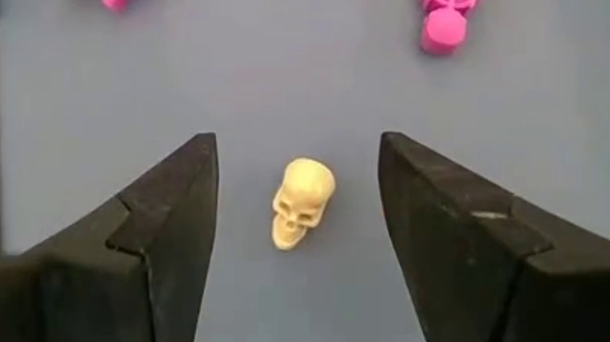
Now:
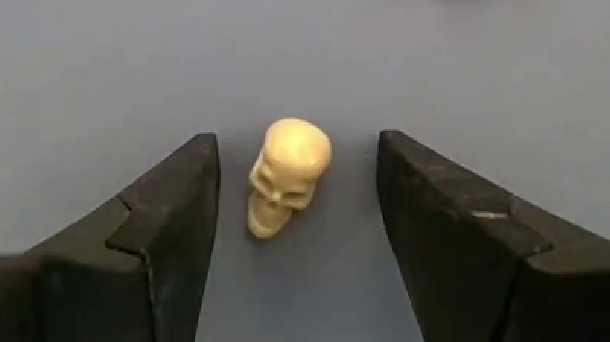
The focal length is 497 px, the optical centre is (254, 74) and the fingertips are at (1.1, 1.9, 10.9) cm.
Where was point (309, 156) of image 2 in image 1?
[317, 186]
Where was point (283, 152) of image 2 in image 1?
[298, 184]
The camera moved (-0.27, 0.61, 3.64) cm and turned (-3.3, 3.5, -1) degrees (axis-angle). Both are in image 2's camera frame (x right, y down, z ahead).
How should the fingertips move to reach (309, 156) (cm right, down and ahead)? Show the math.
In image 1: (317, 186)
Lens distortion: small
With the camera's turn undone = (317, 186) rotated by (3.3, -3.5, 1) degrees = (284, 157)
Shift in x = 284 − 309 = -25 px
Pixels from centre = 284 − 254 = 30 px
Depth = (focal length × move right − pixels from centre × move ahead) / shift = (497 × (-0.27) − 30 × 3.64) / (-25) = (-134.19 − 109.2) / (-25) = -243.39 / (-25) = 9.7 cm
Right of the camera = (x − centre x) × depth / focal length = (309 − 254) × 9.7 / 497 = 1.1 cm
Down from the camera = (y − centre y) × depth / focal length = (156 − 74) × 9.7 / 497 = 1.6 cm
Offset = (right, down, depth) − fingertips = (1.1, 1.6, 9.7) − (1.1, 1.9, 10.9) = (0.0, -0.3, -1.2) cm
Between the fingers? yes
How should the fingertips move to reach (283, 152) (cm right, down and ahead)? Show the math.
In image 1: (298, 184)
Lens distortion: small
With the camera's turn undone = (298, 184) rotated by (3.3, -3.5, 1) degrees = (266, 154)
Shift in x = 266 − 283 = -17 px
Pixels from centre = 266 − 254 = 12 px
Depth = (focal length × move right − pixels from centre × move ahead) / shift = (497 × (-0.27) − 12 × 3.64) / (-17) = (-134.19 − 43.68) / (-17) = -177.87 / (-17) = 10.5 cm
Right of the camera = (x − centre x) × depth / focal length = (283 − 254) × 10.5 / 497 = 0.6 cm
Down from the camera = (y − centre y) × depth / focal length = (152 − 74) × 10.5 / 497 = 1.6 cm
Offset = (right, down, depth) − fingertips = (0.6, 1.6, 10.5) − (1.1, 1.9, 10.9) = (-0.5, -0.3, -0.4) cm
Between the fingers? yes
